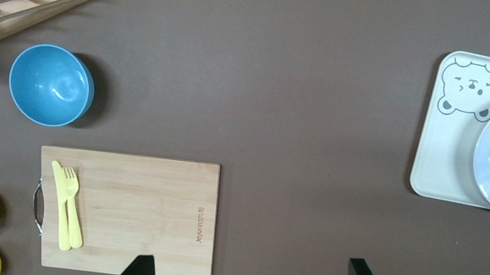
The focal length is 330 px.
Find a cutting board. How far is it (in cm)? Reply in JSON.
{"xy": [140, 204], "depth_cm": 61.1}
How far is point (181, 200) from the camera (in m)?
0.608
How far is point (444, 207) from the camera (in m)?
0.620
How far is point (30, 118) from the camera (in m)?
0.552
